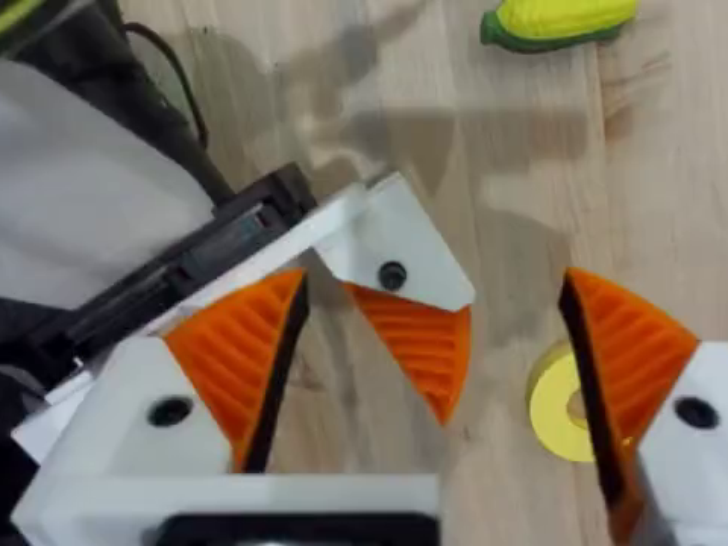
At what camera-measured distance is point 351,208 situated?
18.3cm

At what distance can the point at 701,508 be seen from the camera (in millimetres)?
91

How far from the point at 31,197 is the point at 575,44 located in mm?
308

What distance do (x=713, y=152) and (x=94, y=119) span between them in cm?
35.7

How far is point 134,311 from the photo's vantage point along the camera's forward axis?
0.192m

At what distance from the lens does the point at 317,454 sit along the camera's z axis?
424 mm

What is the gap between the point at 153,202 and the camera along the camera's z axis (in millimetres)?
167

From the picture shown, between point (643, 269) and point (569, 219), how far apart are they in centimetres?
6.4

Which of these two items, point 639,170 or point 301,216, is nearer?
point 301,216

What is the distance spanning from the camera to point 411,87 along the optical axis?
1.146 feet

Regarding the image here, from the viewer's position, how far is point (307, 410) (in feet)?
1.362

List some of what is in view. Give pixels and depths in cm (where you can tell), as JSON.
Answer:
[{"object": "white holder", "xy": [381, 251], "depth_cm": 19.6}, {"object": "yellow corn vegetable", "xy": [555, 18]}]

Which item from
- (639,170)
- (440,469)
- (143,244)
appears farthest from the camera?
(440,469)

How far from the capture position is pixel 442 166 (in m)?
0.360

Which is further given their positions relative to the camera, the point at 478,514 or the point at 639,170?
the point at 478,514

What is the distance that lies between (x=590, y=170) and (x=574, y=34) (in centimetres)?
8.8

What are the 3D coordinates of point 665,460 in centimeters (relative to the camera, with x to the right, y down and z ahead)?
(5.7, 3.6, 10.1)

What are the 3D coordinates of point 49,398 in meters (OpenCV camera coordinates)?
(-0.113, 0.045, 0.214)
